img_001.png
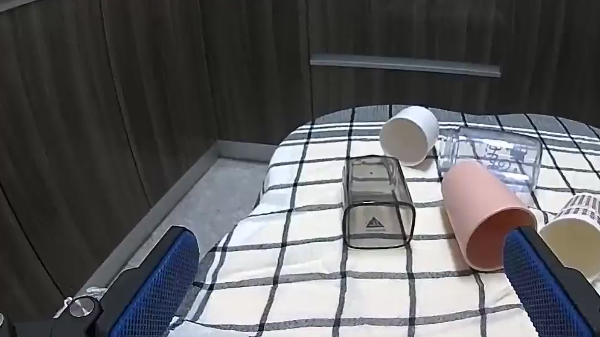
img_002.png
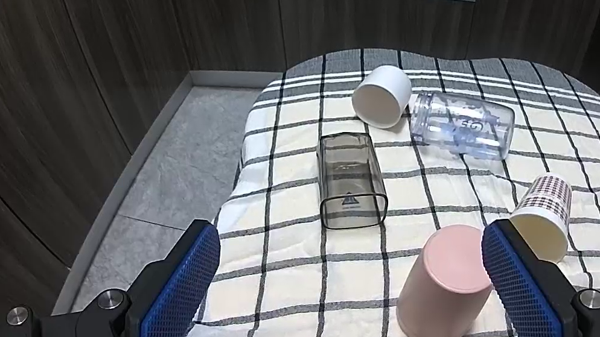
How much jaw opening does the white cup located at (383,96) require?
About 6.7 centimetres across.

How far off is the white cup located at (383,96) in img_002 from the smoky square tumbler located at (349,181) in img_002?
Just about 11.5 centimetres.

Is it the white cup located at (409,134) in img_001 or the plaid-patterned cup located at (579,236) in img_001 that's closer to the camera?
Pretty sure it's the plaid-patterned cup.

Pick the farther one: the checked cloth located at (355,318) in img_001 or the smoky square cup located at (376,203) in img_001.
Farther: the smoky square cup

